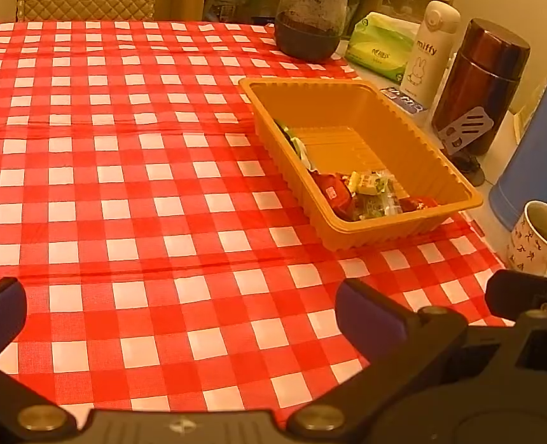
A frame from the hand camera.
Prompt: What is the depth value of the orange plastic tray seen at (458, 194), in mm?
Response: approx. 525 millimetres

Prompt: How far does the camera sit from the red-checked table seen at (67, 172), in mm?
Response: approx. 473 millimetres

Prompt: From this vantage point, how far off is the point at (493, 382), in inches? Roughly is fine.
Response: approx. 3 inches

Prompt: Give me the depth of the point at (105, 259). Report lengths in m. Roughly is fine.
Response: approx. 0.41 metres

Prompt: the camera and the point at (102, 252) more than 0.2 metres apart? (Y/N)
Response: Y

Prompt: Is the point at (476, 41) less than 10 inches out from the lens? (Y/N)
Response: N

